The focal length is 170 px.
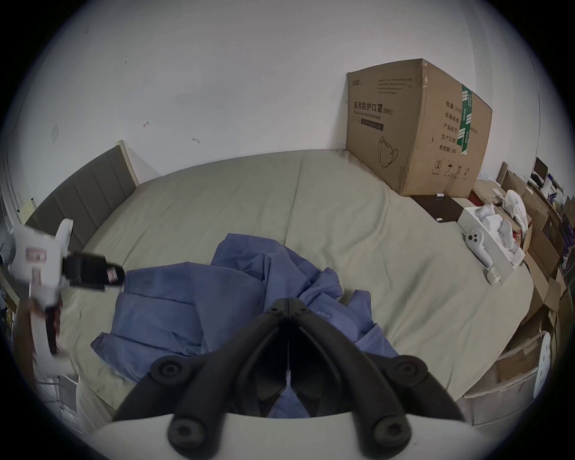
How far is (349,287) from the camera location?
0.935 feet

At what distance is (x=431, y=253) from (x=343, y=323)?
1.012 feet

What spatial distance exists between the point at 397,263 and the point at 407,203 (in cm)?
28.8

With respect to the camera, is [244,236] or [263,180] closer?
[244,236]

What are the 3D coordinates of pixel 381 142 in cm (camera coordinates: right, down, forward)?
(39.3, -36.8, 57.9)

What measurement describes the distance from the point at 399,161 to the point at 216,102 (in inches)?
37.67

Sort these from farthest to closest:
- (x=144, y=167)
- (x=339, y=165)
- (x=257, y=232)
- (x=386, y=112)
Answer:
(x=144, y=167), (x=339, y=165), (x=386, y=112), (x=257, y=232)

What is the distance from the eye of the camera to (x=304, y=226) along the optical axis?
41.8cm

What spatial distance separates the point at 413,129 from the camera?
37.9cm

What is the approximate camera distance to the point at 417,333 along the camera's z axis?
19.6cm

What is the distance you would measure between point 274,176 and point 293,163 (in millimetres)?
164

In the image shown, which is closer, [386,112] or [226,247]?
[226,247]

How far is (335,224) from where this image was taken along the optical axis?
0.417 metres

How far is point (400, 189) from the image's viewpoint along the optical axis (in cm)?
51.8

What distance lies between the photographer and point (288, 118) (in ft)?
2.755

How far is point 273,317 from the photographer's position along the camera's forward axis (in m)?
0.083

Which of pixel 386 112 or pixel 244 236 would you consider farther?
pixel 386 112

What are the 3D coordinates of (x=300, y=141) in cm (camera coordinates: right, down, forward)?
(8.1, -53.4, 93.3)

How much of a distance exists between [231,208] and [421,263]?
0.531 m

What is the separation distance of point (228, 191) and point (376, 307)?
57.8cm

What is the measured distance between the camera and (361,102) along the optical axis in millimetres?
638

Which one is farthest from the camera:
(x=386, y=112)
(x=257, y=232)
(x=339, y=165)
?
(x=339, y=165)

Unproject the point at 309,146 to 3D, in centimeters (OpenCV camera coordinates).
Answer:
(13.4, -51.4, 95.6)
